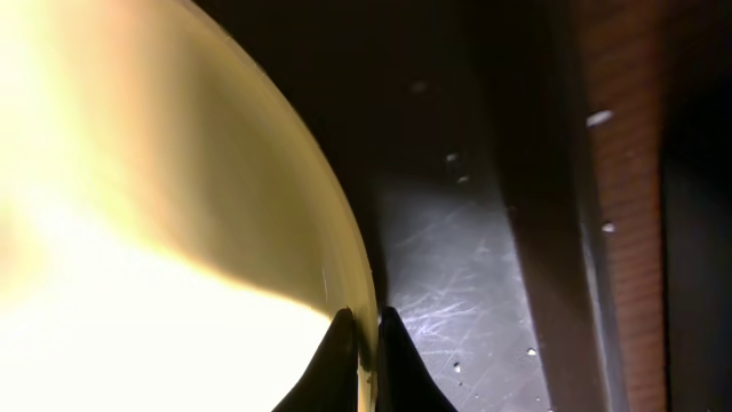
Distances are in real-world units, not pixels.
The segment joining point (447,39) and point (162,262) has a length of 8.7 centimeters.
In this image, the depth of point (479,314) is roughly 10.1 centimeters.
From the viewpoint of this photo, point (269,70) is 7.9 centimeters away.
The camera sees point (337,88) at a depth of 8.0 centimeters.
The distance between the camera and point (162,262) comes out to 9.6 centimeters.
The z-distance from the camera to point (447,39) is 7.6 centimeters.
